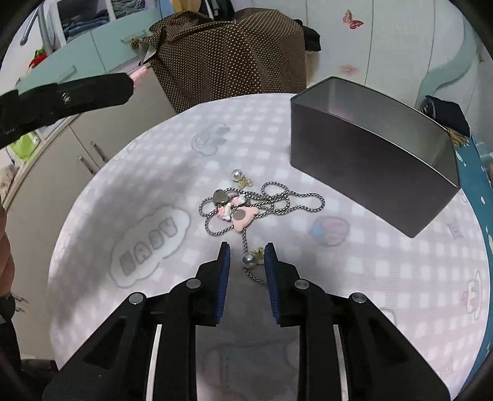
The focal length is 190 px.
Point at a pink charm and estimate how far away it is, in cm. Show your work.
Location: (250, 212)
Edge pixels: (234, 228), (250, 206)
Span in the image = √((250 − 234)² + (228 − 206)²) = 27 px
Physical span ≈ 2.2 cm
Depth = focal length × physical span / span in the image = 190 × 2.2 / 27 = 15.5 cm
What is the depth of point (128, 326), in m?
0.048
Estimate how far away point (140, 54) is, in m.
0.557
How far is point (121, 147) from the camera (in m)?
0.642
